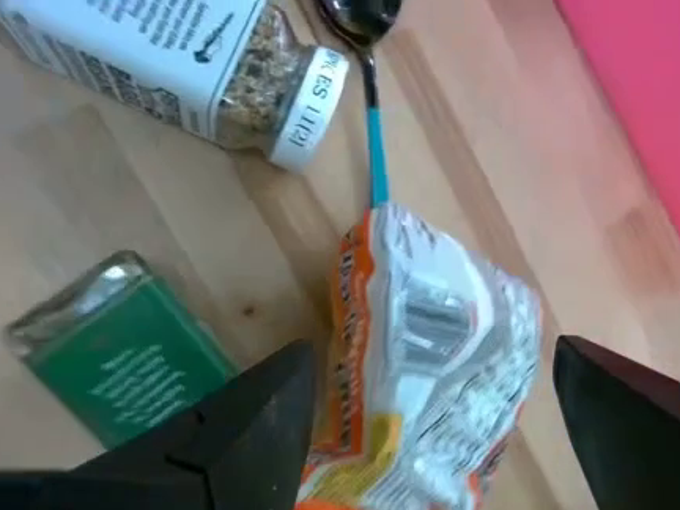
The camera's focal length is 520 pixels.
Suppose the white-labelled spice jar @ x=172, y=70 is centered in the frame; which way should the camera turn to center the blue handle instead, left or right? right
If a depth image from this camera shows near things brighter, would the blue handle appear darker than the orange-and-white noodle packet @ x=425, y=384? yes
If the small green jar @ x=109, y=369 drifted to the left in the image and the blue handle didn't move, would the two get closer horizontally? no
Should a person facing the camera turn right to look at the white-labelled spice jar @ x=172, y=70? yes
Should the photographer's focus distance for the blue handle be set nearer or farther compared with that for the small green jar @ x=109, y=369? farther
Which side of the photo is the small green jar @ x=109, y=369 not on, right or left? right
